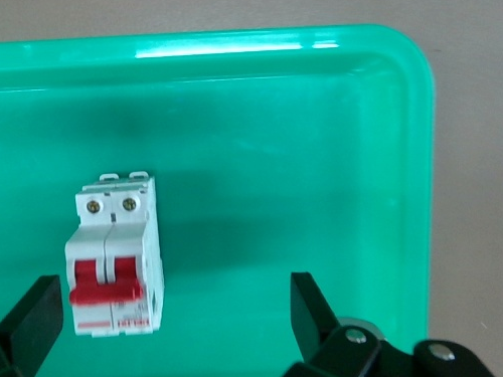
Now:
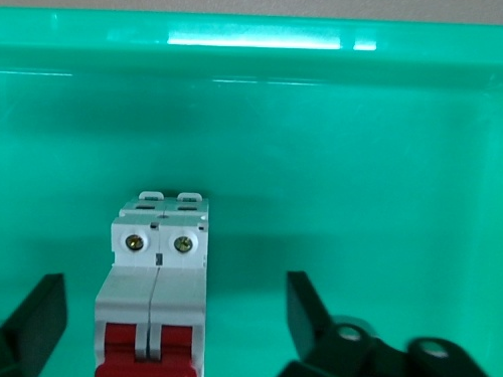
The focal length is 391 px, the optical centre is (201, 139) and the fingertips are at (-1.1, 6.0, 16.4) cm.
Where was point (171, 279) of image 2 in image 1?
[121, 228]
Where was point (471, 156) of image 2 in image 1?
[351, 122]
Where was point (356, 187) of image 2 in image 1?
[267, 155]
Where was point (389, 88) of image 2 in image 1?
[282, 77]
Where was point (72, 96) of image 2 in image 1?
[40, 106]
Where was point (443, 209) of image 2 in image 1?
[335, 166]
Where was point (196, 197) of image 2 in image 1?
[143, 174]
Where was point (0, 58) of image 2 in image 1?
out of view
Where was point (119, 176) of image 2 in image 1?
[83, 166]
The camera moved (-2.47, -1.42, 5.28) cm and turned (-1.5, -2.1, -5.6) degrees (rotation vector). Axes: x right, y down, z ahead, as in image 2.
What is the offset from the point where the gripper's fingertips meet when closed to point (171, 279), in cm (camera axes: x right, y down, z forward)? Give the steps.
In image 1: (121, 228)
Lens distortion: small
Without the rotation = (121, 228) rotated by (1.5, 2.1, 5.6) degrees = (129, 209)
Shift in y = 209 - 279 = -70 px
Pixels from centre = 209 - 139 = 70 px
Depth = (focal length * move down - pixels from centre * move ahead) / shift = (391 * (-1.42) - 70 * 5.28) / (-70) = (-555.22 - 369.6) / (-70) = -924.82 / (-70) = 13.2 cm
Right of the camera = (x - centre x) * depth / focal length = (171 - 201) * 13.2 / 391 = -1.0 cm
Down from the camera = (y - centre y) * depth / focal length = (279 - 139) * 13.2 / 391 = 4.7 cm
From the fingertips = (right, down, depth) - fingertips = (-1.0, 4.7, 13.2) - (-1.1, 6.0, 16.4) = (0.1, -1.3, -3.2) cm
Between the fingers? maybe
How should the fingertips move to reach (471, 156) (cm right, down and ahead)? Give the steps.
In image 1: (351, 122)
Lens distortion: small
Without the rotation = (351, 122) rotated by (1.5, 2.1, 5.6) degrees = (369, 127)
Shift in x = 369 - 471 = -102 px
Pixels from centre = 369 - 201 = 168 px
Depth = (focal length * move right - pixels from centre * move ahead) / shift = (391 * (-2.47) - 168 * 5.28) / (-102) = (-965.77 - 887.04) / (-102) = -1852.81 / (-102) = 18.2 cm
Right of the camera ≈ 12.8 cm
Down from the camera ≈ 0.8 cm
From the fingertips = (right, down, depth) - fingertips = (12.8, 0.8, 18.2) - (-1.1, 6.0, 16.4) = (13.9, -5.2, 1.8) cm
Between the fingers? no
